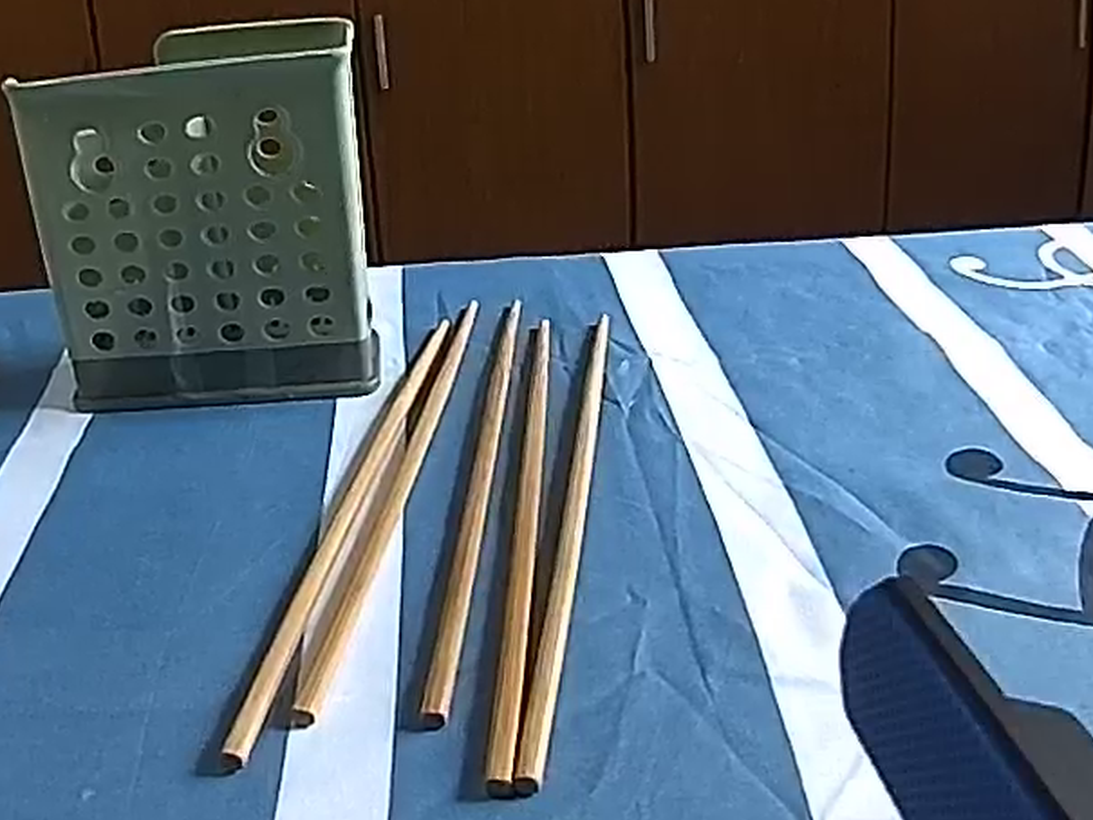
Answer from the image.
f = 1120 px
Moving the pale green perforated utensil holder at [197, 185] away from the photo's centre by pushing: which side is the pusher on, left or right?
Right

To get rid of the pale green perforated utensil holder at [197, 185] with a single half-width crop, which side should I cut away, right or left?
Left

